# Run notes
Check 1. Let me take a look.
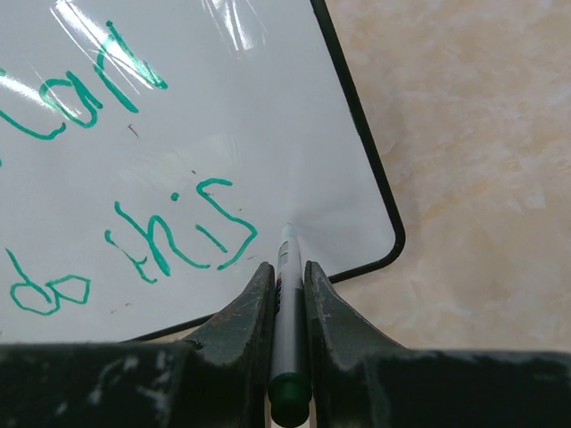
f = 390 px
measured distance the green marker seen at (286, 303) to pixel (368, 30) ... 30.9 centimetres
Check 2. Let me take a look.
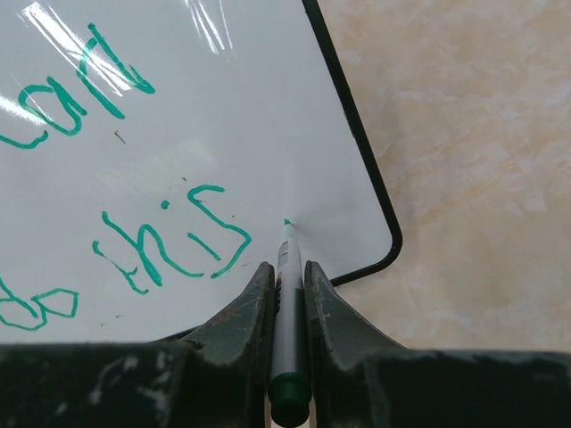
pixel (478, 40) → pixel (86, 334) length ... 35.3 centimetres
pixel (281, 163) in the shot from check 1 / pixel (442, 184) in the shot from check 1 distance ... 12.5 centimetres
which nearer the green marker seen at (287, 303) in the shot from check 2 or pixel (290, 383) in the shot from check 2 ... pixel (290, 383) in the shot from check 2
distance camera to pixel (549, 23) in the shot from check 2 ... 27.7 centimetres
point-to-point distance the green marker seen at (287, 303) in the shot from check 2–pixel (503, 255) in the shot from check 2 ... 16.9 centimetres
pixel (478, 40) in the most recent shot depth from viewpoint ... 29.2 centimetres
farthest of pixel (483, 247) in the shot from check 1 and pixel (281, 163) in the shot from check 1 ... pixel (483, 247) in the shot from check 1
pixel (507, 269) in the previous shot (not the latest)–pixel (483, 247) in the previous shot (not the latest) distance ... 1.9 centimetres
